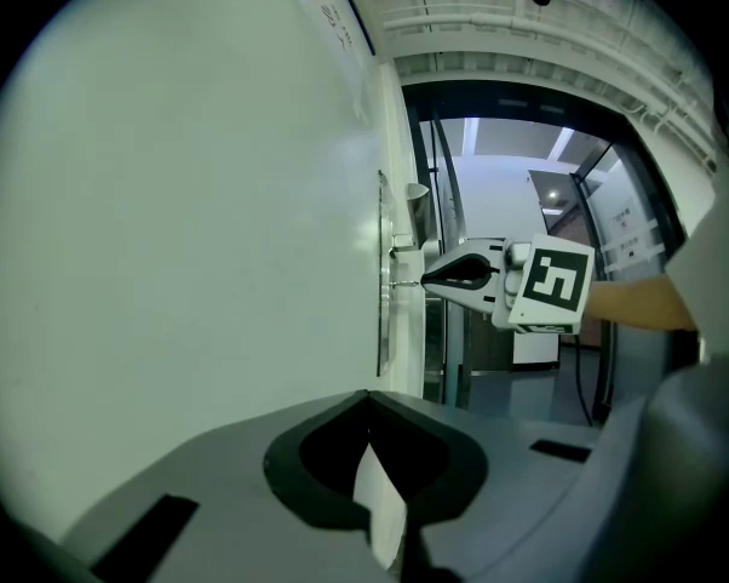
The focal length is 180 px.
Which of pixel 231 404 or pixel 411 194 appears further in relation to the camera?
pixel 411 194

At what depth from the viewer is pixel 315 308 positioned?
0.413ft

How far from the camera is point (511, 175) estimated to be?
2581mm

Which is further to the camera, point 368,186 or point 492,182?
point 492,182

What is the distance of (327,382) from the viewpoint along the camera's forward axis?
13.3 cm

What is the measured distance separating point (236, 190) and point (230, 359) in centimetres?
7.6

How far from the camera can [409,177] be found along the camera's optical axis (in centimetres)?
39.2

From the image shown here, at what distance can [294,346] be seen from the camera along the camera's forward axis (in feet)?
0.343

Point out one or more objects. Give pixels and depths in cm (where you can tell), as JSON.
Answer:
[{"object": "key", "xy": [407, 284]}, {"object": "door", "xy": [258, 253], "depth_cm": 8.3}]

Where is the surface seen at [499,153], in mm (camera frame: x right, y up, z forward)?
(2699, 2814, 2687)

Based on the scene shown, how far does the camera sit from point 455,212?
65.7cm

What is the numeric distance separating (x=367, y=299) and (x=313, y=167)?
148 millimetres

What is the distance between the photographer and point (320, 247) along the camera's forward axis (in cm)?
13.3

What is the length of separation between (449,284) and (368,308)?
11.2 centimetres

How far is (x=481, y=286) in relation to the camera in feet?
0.668

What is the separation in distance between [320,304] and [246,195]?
84mm

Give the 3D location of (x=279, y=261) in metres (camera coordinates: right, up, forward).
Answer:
(-0.047, 0.017, 0.096)

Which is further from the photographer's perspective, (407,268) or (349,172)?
(407,268)
